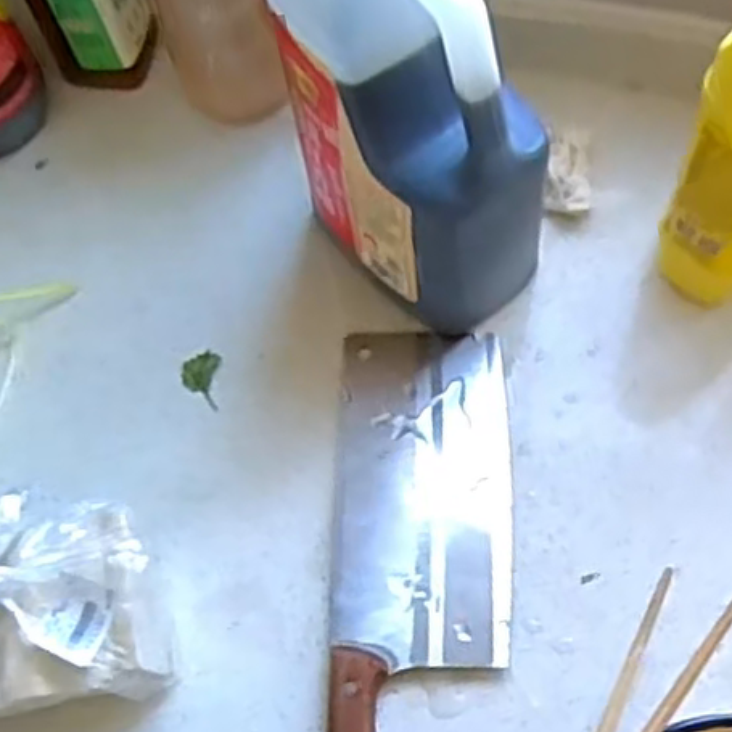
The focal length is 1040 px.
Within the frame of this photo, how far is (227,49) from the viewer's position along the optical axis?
601 millimetres

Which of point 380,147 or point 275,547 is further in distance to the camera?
point 275,547

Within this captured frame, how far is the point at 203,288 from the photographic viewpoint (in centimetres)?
62.3

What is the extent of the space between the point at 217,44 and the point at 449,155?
19.0cm

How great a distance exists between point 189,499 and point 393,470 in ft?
0.37

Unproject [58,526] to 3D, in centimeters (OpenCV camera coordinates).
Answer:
(-13.9, 7.3, 47.4)

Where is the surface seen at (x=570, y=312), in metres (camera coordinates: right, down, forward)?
(0.121, -0.031, 0.605)

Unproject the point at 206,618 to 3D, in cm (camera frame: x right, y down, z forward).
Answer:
(-8.2, 13.1, 53.8)

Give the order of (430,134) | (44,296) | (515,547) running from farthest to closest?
(44,296) > (515,547) > (430,134)

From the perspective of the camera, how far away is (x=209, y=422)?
589 millimetres

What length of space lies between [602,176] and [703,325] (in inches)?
4.50

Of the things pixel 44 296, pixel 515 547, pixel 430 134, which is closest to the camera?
pixel 430 134

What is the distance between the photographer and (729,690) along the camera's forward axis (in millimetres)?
510

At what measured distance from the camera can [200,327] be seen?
61.0 cm

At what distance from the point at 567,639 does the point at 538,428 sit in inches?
4.54

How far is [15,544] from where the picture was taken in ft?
1.54

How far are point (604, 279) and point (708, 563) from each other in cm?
18.0

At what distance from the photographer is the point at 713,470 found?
557 millimetres

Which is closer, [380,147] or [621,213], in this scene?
[380,147]

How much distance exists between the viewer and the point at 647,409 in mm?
574

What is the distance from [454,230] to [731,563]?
0.22m

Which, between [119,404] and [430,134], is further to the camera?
[119,404]

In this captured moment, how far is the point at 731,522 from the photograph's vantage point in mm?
540
